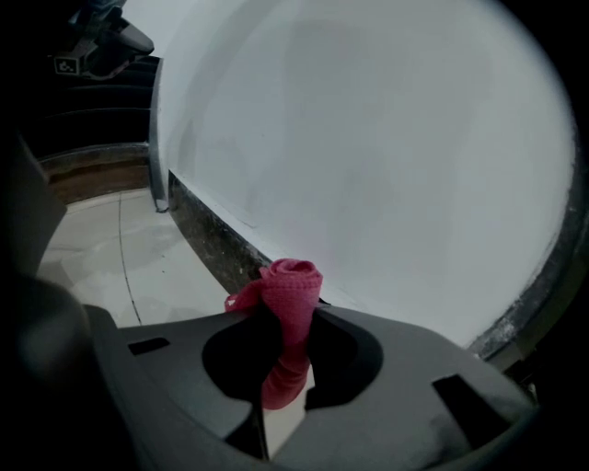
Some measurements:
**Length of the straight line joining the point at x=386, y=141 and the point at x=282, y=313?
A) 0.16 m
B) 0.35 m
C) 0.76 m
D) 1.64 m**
A

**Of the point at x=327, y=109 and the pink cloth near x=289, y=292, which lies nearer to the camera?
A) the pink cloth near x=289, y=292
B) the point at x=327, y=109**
A

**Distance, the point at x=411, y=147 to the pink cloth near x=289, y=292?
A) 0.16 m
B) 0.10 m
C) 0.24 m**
A

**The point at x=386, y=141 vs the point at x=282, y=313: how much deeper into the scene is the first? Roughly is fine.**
0.02 m

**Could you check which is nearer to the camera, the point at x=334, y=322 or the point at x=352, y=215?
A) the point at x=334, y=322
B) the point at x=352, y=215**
A

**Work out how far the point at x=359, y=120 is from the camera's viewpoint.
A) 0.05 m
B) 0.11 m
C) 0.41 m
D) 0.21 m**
B

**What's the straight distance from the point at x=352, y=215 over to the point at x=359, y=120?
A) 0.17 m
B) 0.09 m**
B

